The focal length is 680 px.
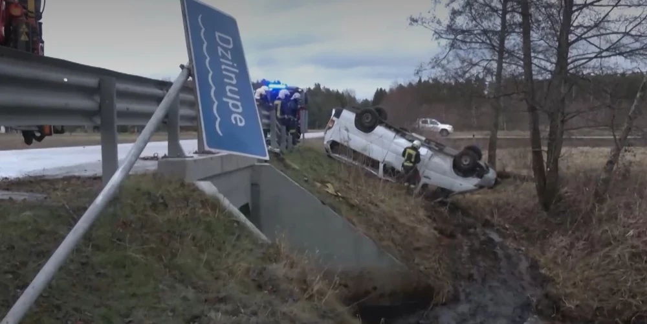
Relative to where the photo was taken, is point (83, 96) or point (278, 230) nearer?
point (83, 96)

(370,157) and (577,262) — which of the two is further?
(370,157)

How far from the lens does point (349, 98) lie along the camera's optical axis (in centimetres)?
4106

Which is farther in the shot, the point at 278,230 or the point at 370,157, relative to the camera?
the point at 370,157

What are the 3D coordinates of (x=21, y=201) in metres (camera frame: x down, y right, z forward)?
(0.30, -2.30, 5.17)

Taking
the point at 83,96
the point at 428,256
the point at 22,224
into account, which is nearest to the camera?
the point at 22,224

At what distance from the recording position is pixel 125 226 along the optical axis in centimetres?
491

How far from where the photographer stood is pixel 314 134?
4088 centimetres

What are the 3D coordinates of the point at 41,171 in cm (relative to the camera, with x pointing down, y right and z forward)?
(12, -355, 853)

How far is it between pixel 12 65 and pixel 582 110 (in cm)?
1321

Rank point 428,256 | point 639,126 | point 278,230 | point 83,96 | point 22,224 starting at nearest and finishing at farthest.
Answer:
point 22,224
point 83,96
point 278,230
point 428,256
point 639,126

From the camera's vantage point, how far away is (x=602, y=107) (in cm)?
1471

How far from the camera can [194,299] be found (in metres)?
4.27

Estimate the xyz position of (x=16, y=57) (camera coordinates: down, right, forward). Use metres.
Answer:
(-0.66, -1.94, 4.30)

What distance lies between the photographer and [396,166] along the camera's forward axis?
1620cm

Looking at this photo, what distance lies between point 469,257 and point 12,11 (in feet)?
28.6

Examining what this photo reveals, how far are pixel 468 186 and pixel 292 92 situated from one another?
475cm

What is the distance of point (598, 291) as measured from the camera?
1105 cm

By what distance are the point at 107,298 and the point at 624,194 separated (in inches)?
506

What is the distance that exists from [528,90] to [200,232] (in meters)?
11.8

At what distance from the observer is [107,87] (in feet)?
18.2

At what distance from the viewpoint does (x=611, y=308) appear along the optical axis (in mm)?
10656

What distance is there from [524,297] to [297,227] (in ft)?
13.4
